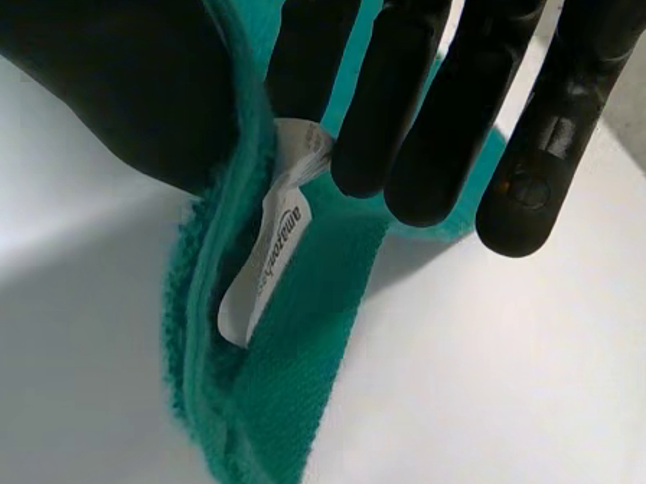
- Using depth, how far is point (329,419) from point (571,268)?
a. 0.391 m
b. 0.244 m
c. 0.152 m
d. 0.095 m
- b
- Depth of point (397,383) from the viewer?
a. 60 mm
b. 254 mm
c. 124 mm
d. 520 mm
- b
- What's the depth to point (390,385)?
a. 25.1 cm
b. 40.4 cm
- a
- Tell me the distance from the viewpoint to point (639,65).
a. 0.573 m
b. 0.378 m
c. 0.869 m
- a
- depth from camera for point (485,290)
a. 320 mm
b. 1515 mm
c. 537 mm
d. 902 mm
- a
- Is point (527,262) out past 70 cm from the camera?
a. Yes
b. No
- b
